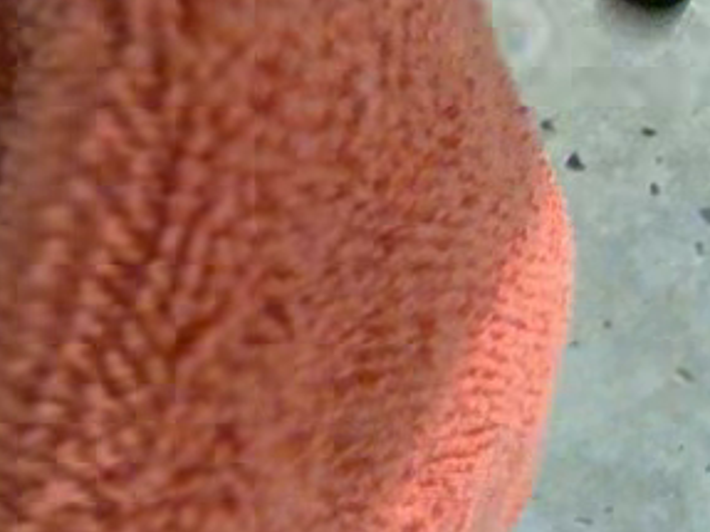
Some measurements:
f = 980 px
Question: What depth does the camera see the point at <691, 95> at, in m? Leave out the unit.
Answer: 0.513

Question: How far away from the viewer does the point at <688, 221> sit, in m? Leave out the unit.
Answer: 0.514

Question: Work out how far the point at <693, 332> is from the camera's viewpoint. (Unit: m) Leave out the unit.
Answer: 0.516

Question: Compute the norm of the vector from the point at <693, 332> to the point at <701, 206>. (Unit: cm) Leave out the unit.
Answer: 6.4

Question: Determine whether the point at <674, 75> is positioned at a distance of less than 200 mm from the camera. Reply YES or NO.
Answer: NO

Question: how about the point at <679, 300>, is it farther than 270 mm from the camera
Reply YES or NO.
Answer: YES

